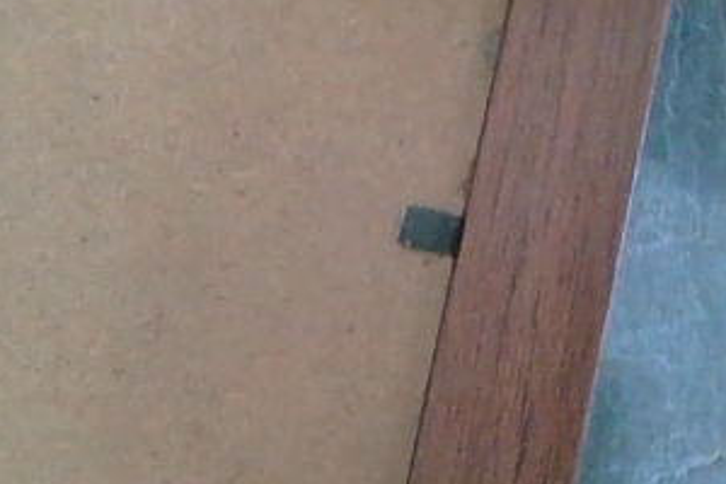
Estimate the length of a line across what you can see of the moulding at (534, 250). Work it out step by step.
Real span ≈ 1.7 cm
Edge pixels: (466, 237), (613, 267)
Span in the image = √((613 − 466)² + (267 − 237)²) = 150 px
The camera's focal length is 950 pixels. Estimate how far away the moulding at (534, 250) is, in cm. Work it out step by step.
Distance = focal length × real span / span in the image = 950 × 1.7 / 150 = 10.8 cm
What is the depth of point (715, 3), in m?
0.15
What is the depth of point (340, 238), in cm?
12.7
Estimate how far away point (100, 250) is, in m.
0.12
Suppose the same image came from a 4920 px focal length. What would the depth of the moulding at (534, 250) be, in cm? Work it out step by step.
Distance = focal length × real span / span in the image = 4920 × 1.7 / 150 = 55.8 cm
